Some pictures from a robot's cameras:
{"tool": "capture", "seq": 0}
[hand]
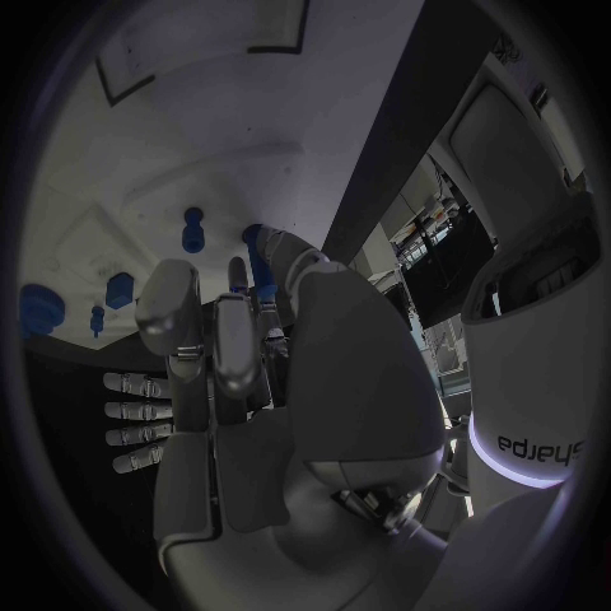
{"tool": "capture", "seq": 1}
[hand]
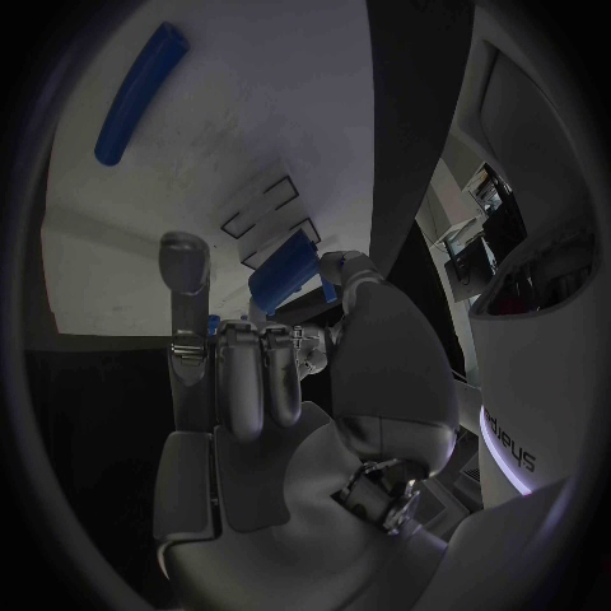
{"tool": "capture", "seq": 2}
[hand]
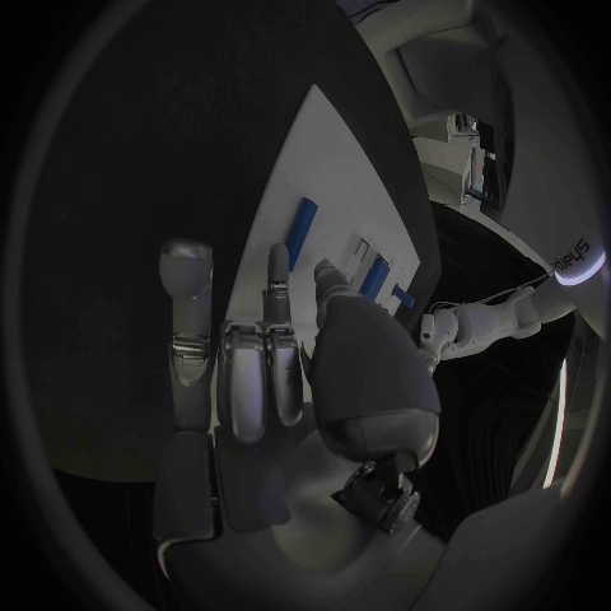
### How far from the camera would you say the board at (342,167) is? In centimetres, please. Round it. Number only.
14

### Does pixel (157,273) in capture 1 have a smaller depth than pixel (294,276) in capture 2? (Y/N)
Y

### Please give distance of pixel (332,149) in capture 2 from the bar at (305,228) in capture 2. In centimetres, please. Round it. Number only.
7

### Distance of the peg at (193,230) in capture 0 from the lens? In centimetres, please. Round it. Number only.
8

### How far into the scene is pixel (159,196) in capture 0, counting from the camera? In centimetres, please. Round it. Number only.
7

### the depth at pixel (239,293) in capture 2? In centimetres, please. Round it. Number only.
14

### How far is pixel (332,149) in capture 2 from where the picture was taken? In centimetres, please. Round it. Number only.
13

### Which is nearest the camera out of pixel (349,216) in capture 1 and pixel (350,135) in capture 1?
pixel (350,135) in capture 1

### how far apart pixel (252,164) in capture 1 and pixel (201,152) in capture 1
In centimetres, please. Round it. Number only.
3

